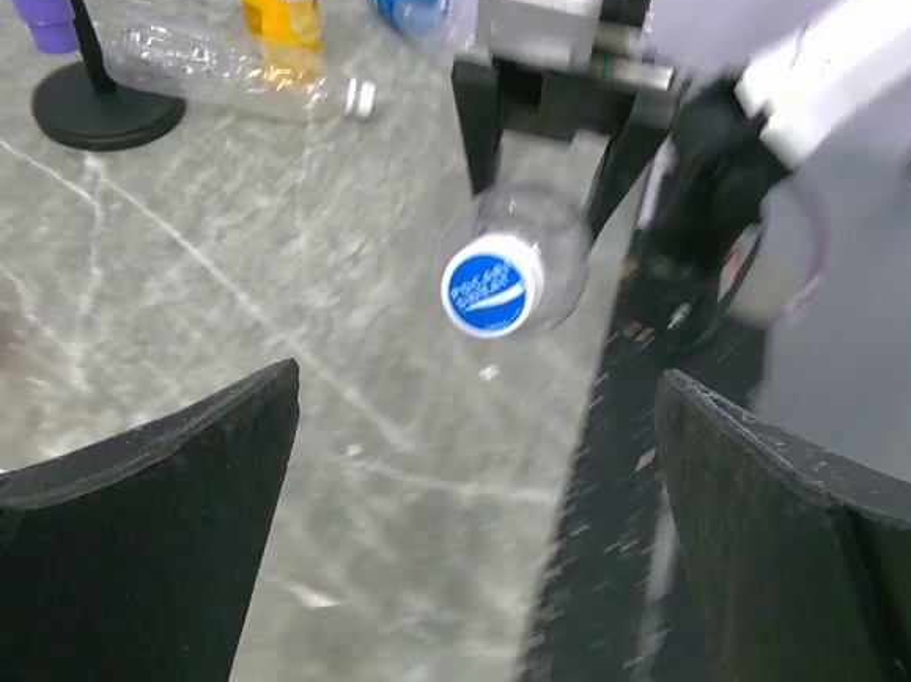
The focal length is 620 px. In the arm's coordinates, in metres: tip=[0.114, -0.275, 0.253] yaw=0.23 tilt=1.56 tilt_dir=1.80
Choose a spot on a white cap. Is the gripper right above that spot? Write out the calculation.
White cap: at (497, 266)
Going straight down, the gripper lands at: (431, 613)
Error right in the picture ≈ 0.006 m
Error up in the picture ≈ 0.046 m
Picture right, in the arm's axes = (cos(yaw), sin(yaw)) = (cos(0.23), sin(0.23)) = (0.974, 0.228)
Picture up, in the arm's axes = (-sin(yaw), cos(yaw)) = (-0.228, 0.974)
Move = error right × picture right + error up × picture up = 0.006 × (0.974, 0.228) + 0.046 × (-0.228, 0.974) = (-0.005, 0.046) m
Target = tip + move = (0.114, -0.275) + (-0.005, 0.046) = (0.109, -0.229) m
Length of the move = √((-0.005)² + 0.046²) = 0.046 m
Lined up (within 0.02 m)? 0.046 ≥ 0.02, so no
